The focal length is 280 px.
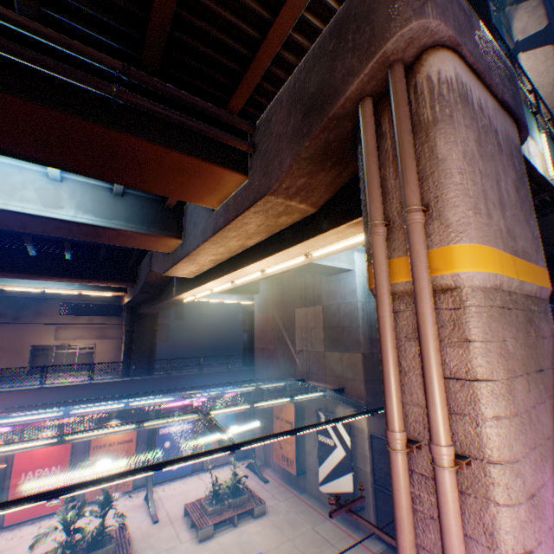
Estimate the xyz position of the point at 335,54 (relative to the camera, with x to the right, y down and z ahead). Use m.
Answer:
(0.94, -3.58, 4.46)

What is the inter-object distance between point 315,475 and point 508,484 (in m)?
18.2

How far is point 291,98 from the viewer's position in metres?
5.43

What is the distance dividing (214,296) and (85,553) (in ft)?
64.7

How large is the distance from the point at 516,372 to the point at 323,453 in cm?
1583

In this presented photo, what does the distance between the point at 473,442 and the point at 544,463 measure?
1191 mm

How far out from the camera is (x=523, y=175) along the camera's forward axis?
4871 millimetres

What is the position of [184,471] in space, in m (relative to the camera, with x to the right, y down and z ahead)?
(-6.72, 14.17, 20.20)

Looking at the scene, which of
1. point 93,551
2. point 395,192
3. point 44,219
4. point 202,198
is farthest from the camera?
point 93,551

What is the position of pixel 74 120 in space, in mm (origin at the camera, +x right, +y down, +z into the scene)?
(-3575, -2752, 4879)

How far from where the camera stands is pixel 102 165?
618 centimetres

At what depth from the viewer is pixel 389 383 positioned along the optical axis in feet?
11.3

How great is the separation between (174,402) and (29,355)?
2887cm

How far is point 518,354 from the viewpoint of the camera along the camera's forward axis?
134 inches

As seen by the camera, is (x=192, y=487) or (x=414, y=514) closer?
(x=414, y=514)

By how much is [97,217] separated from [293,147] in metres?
7.78

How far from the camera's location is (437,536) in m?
3.14

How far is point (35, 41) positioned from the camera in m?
4.68

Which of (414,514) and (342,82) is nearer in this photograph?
(414,514)

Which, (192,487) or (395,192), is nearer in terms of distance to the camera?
(395,192)

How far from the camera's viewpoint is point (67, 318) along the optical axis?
34406mm

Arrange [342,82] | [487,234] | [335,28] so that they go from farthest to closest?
[335,28] > [342,82] > [487,234]

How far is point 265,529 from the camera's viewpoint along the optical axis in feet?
48.2
